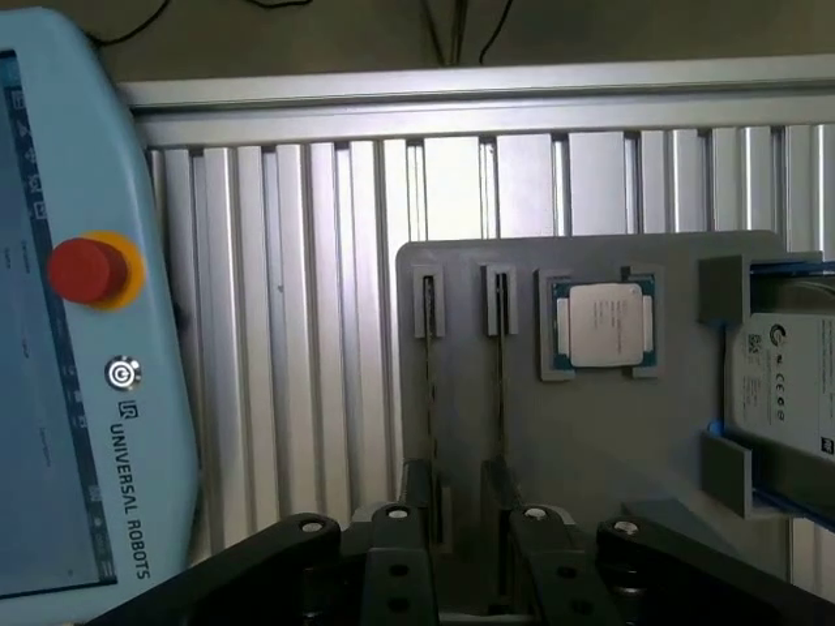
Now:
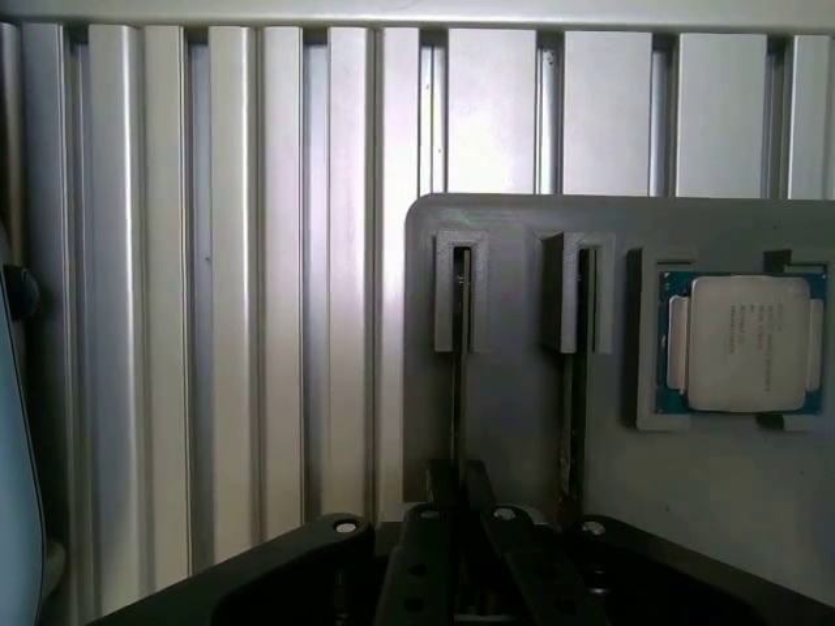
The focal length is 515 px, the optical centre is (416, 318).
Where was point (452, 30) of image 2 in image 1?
[426, 139]
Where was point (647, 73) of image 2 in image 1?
[549, 158]
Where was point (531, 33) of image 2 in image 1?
[475, 138]
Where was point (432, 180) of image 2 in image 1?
[419, 231]
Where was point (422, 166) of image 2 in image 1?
[411, 222]
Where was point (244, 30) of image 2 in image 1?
[297, 146]
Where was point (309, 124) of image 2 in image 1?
[339, 201]
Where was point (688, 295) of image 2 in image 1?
[568, 297]
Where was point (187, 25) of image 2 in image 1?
[262, 145]
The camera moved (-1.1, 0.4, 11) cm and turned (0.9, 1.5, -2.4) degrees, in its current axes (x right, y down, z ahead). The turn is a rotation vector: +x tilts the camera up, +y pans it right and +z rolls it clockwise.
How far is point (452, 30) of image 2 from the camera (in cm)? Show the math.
Same point in image 1: (426, 139)
Lens distortion: small
Without the rotation = (426, 139) rotated by (-0.9, -1.5, 2.4) degrees = (420, 148)
Disparity in y = 148 - 30 = 118 px
Pixels from centre = 148 - 318 = -170 px
Depth = (focal length * move down - pixels from centre * move ahead) / disparity = (515 * 0.4 - (-170) * 11) / 118 = (206 - (-1870)) / 118 = 2076 / 118 = 17.6 cm
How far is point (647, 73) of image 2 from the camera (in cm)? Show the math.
Same point in image 1: (549, 158)
Lens distortion: small
Without the rotation = (549, 158) rotated by (-0.9, -1.5, 2.4) degrees = (540, 173)
Disparity in x = 540 - 647 = -107 px
Pixels from centre = 540 - 416 = 124 px
Depth = (focal length * move right - pixels from centre * move ahead) / disparity = (515 * (-1.1) - 124 * 11) / (-107) = (-566.5 - 1364) / (-107) = -1930.5 / (-107) = 18.0 cm
